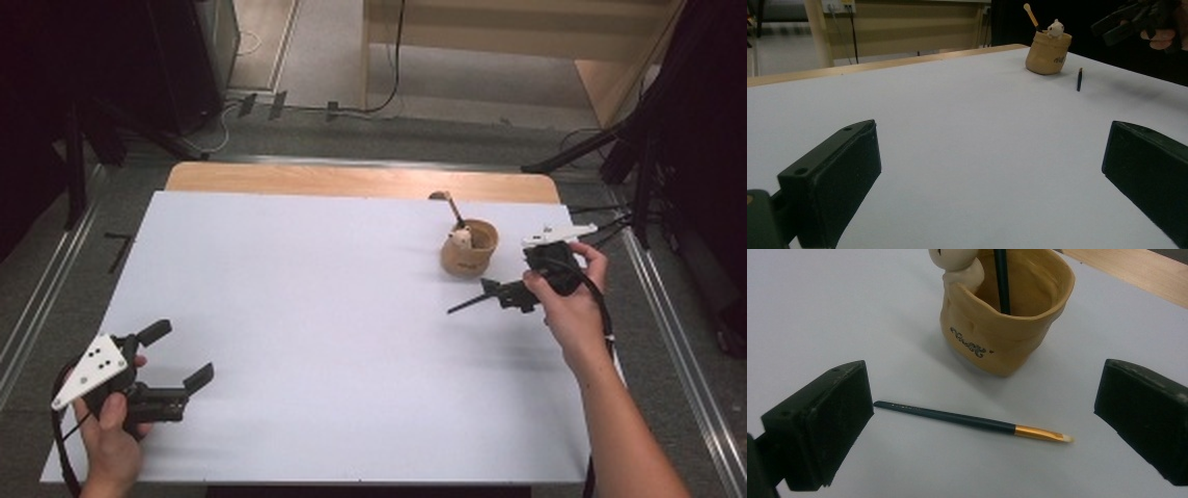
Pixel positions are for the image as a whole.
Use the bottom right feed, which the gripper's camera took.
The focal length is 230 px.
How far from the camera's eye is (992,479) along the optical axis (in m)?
0.155

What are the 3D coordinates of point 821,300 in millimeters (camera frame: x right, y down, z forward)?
(-146, -74, 225)

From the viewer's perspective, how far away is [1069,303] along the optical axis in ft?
0.735

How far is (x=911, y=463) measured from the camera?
6.30 inches

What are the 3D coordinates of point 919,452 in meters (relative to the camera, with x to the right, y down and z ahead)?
(-0.034, 0.056, 0.163)

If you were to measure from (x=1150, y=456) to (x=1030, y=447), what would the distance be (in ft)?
0.326

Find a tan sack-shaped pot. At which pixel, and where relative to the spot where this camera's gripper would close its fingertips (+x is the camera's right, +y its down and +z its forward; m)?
(1007, 331), offset (0.015, -0.033, 0.019)

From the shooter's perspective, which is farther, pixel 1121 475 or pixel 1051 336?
pixel 1051 336

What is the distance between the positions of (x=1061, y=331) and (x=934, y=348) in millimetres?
119

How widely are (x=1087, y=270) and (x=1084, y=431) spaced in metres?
0.180

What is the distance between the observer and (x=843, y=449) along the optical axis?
0.068 metres

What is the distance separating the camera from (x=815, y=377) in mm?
188

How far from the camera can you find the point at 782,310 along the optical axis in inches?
8.62

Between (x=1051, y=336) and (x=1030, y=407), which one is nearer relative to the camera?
(x=1030, y=407)

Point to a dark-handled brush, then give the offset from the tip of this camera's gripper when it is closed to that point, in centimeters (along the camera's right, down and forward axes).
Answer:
(1001, 280), offset (1.5, -7.3, 4.2)

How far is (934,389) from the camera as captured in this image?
18.4 cm

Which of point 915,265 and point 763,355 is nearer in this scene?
point 763,355

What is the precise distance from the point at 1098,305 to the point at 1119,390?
18.0 centimetres

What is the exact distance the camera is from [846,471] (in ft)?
0.516
